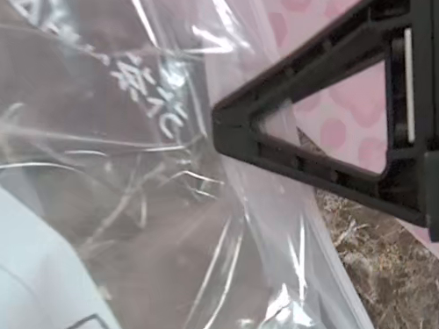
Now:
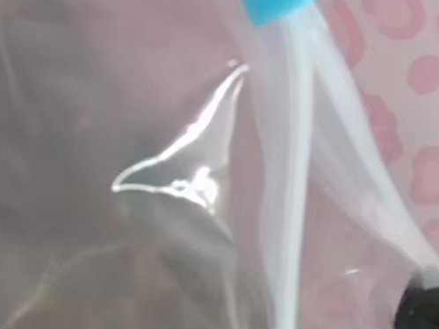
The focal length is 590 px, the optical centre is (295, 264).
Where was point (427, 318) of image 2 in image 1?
moved
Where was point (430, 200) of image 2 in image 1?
out of view
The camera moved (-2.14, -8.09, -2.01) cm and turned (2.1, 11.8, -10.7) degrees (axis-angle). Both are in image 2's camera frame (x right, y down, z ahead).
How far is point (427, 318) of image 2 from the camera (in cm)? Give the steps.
In image 1: it moved, so can't triangulate
Depth: about 16.9 cm
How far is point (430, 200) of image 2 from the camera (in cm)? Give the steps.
In image 1: out of view, so can't triangulate
Depth: about 61.5 cm
